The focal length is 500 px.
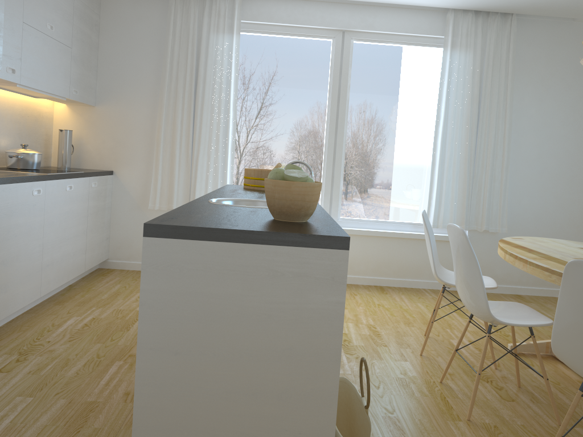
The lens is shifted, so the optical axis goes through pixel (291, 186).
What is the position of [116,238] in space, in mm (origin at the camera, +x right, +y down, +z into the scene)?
(-1693, 503, 4874)

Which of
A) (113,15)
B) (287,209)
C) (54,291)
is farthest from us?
(113,15)

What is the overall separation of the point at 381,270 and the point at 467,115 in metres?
1.71

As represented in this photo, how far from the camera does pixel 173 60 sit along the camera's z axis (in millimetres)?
4742

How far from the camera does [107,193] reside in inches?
186

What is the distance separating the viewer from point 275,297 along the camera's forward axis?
58.1 inches

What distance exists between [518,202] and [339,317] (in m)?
4.06

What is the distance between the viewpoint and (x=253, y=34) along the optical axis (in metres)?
4.90

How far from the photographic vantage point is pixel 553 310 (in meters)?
4.47

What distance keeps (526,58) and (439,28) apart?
90cm

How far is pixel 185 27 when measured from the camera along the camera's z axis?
473cm

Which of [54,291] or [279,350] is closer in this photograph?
[279,350]

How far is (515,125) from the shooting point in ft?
16.1

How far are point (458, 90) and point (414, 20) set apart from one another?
80 cm

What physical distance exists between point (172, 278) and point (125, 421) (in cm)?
107

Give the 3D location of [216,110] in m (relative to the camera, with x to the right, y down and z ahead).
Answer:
(-0.71, -0.72, 4.75)

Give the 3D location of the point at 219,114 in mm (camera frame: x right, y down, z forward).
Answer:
(-678, -684, 4743)

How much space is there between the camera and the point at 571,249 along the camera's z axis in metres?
3.20

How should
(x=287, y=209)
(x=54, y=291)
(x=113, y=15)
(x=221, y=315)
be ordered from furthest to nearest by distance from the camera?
(x=113, y=15) > (x=54, y=291) > (x=287, y=209) > (x=221, y=315)

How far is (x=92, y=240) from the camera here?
4415mm

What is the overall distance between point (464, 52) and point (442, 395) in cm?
332

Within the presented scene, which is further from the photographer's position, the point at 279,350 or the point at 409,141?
the point at 409,141

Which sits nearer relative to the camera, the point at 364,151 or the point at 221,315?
the point at 221,315
